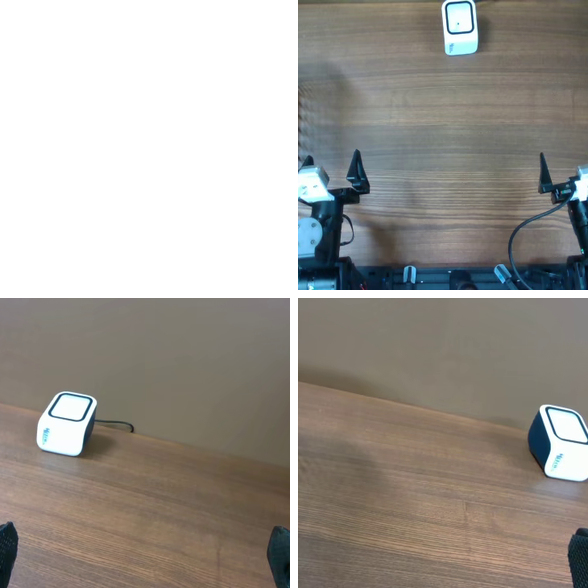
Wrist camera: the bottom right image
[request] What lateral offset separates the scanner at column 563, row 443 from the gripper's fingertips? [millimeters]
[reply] 232 right
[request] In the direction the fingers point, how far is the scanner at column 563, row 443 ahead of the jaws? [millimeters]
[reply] 356
